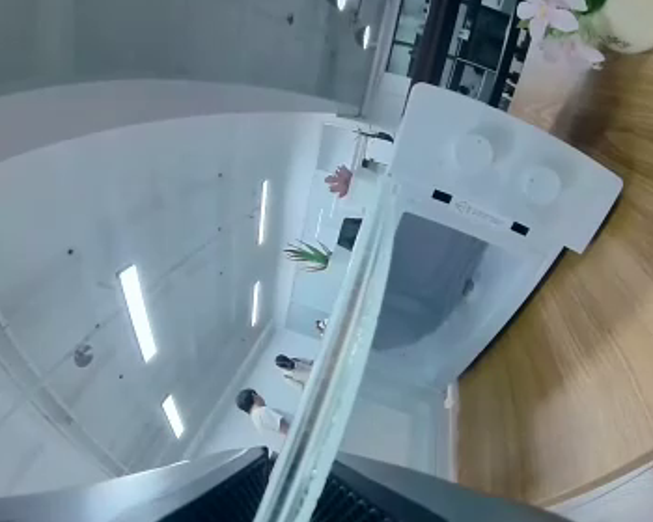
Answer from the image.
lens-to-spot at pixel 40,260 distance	1.79 m
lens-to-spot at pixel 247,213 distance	4.73 m
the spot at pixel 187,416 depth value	4.24 m
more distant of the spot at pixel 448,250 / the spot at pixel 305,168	the spot at pixel 305,168
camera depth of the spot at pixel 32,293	1.75 m
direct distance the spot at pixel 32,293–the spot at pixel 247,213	3.40 m
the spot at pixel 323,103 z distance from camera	3.79 m
